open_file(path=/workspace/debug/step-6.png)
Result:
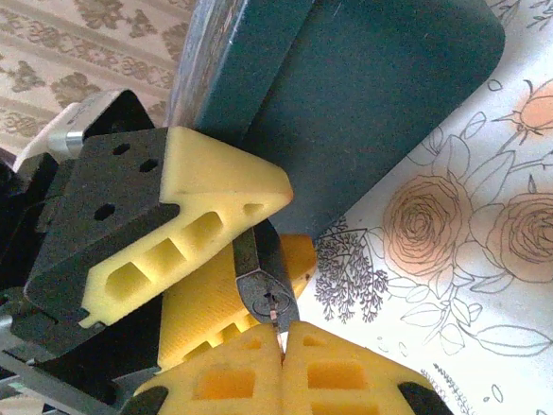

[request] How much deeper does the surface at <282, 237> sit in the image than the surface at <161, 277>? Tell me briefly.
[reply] Something like 3 centimeters.
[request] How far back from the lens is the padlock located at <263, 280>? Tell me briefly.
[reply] I'd say 10 centimeters.
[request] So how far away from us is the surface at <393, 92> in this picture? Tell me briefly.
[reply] The surface at <393, 92> sits about 11 centimeters away.
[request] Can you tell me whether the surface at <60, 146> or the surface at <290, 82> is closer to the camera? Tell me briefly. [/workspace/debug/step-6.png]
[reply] Looks like the surface at <290, 82>.
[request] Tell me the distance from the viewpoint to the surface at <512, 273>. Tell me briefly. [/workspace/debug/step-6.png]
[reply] It's 11 centimeters away.
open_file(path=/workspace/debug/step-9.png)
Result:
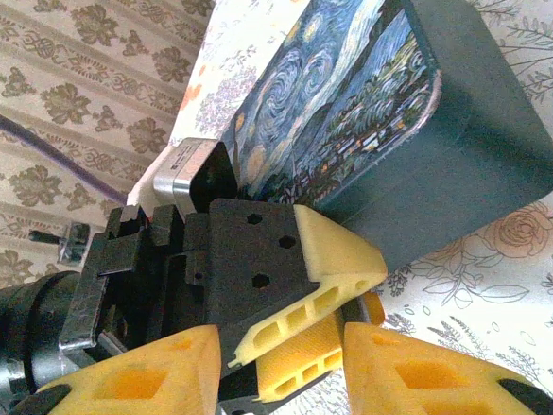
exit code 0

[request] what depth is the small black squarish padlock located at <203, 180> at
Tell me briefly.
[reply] Maybe 19 centimeters.
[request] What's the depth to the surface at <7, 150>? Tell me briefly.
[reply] Roughly 56 centimeters from the viewpoint.
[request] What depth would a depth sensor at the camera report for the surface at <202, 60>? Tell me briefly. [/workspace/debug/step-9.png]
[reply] 60 centimeters, roughly.
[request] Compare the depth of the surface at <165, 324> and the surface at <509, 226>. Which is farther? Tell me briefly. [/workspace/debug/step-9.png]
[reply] The surface at <509, 226> is the farther one.
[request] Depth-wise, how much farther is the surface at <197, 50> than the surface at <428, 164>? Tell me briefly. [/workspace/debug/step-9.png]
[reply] The surface at <197, 50> is farther by 59 centimeters.
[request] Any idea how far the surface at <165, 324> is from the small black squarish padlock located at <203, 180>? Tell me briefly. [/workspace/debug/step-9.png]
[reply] That's roughly 8 centimeters.
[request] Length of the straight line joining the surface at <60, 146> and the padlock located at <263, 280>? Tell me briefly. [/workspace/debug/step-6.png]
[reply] 12 centimeters
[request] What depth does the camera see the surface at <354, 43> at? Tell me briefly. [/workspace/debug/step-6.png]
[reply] Approximately 10 centimeters.
